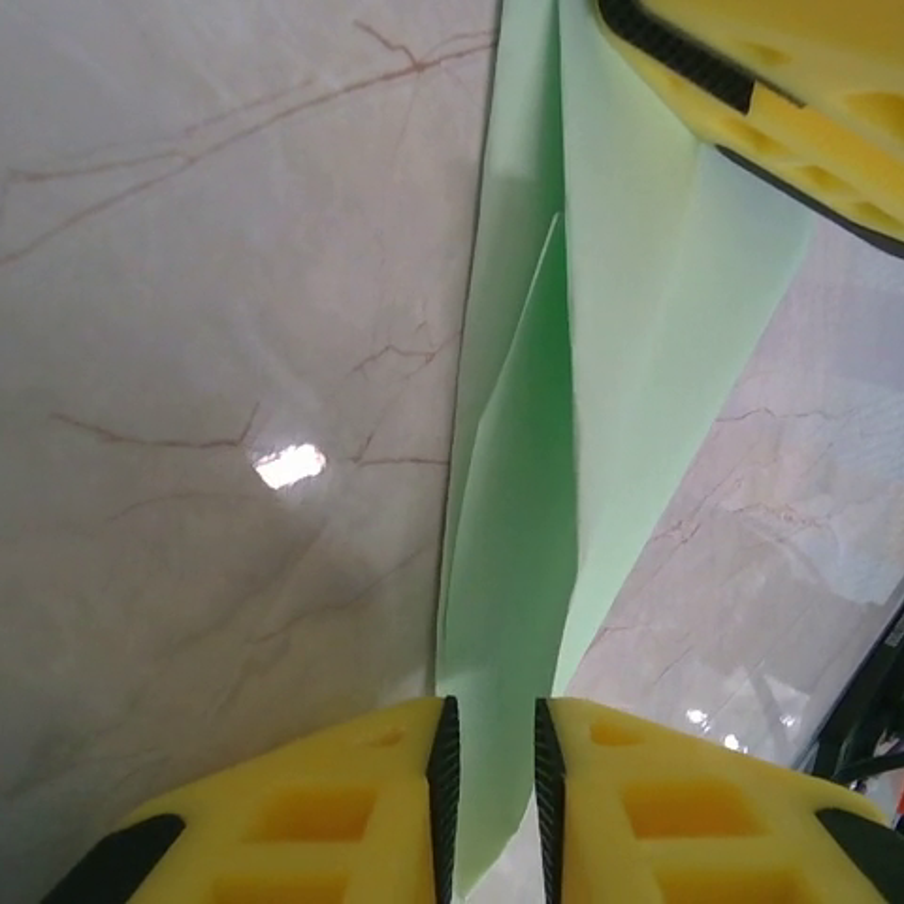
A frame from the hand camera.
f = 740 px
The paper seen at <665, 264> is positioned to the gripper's right.
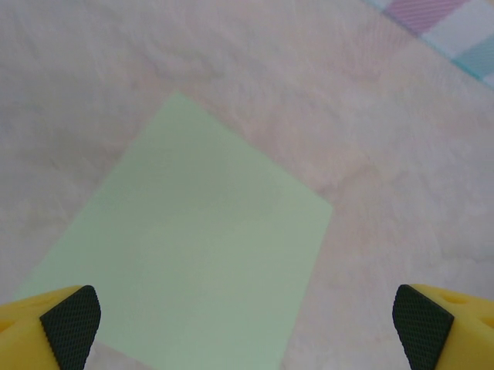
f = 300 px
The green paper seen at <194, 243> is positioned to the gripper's left.
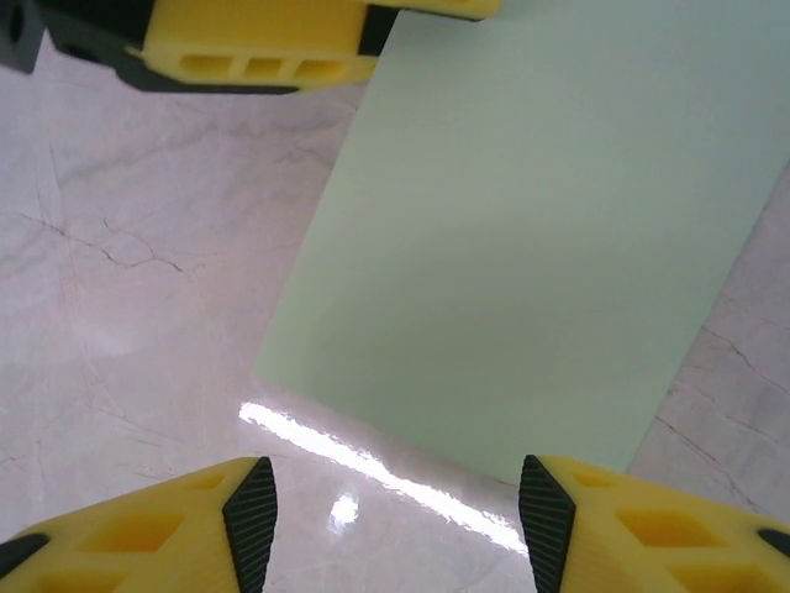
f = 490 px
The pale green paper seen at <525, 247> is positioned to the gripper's right.
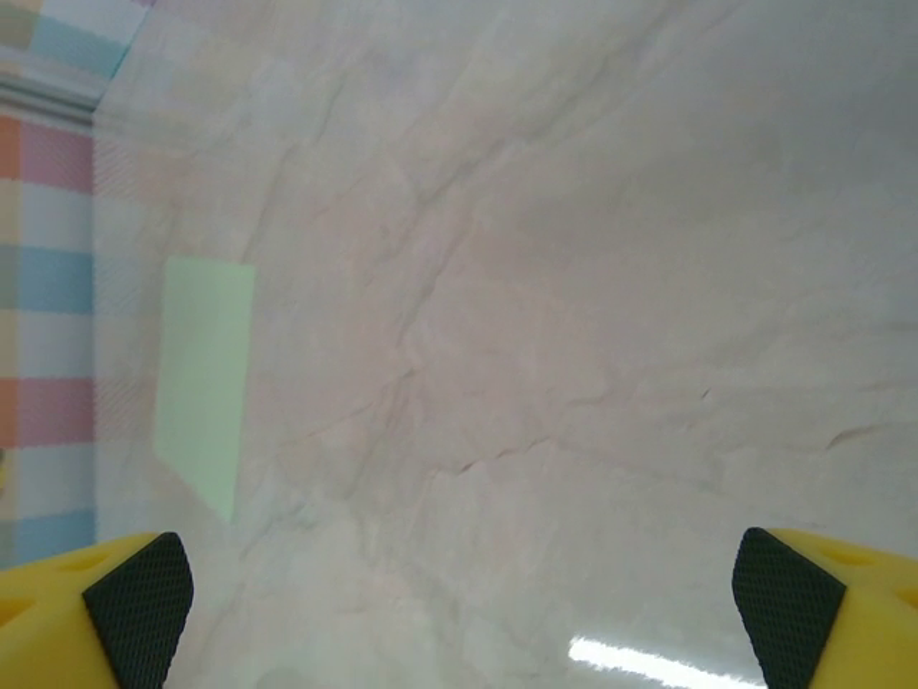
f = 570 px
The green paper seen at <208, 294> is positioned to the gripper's left.
